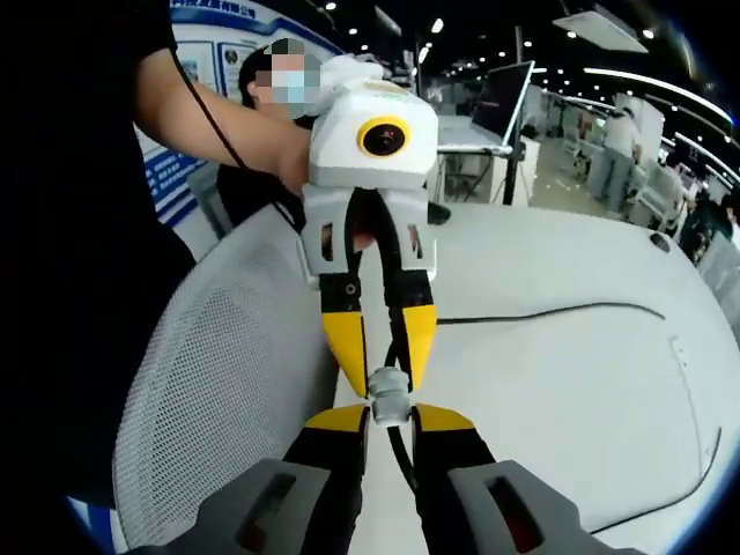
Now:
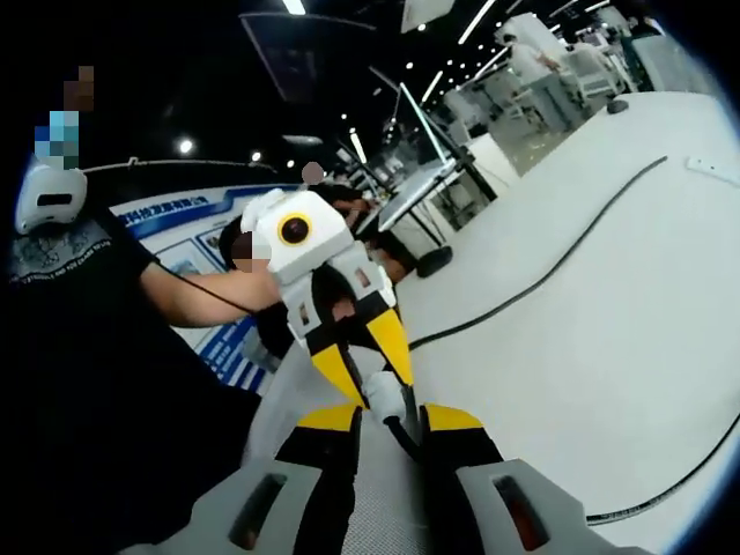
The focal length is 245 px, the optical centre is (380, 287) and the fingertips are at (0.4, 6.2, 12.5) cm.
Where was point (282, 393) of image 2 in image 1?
[219, 265]
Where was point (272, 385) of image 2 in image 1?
[213, 252]
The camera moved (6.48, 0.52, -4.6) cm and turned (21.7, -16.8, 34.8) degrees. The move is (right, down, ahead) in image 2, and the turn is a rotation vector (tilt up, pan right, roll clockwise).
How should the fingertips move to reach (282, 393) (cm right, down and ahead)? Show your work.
Match in image 1: (219, 265)
Lens distortion: too large to triangulate
Estimated depth ≈ 27.5 cm
Right of the camera ≈ -12.6 cm
Down from the camera ≈ 13.6 cm
From the fingertips = (right, down, depth) - fingertips = (-12.6, 13.6, 27.5) - (0.4, 6.2, 12.5) = (-13.0, 7.4, 15.0) cm
Between the fingers? no
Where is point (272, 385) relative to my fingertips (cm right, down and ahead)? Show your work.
Match in image 1: (213, 252)
Lens distortion: too large to triangulate
Estimated depth ≈ 27.7 cm
Right of the camera ≈ -14.0 cm
Down from the camera ≈ 12.7 cm
From the fingertips = (right, down, depth) - fingertips = (-14.0, 12.7, 27.7) - (0.4, 6.2, 12.5) = (-14.4, 6.5, 15.2) cm
Between the fingers? no
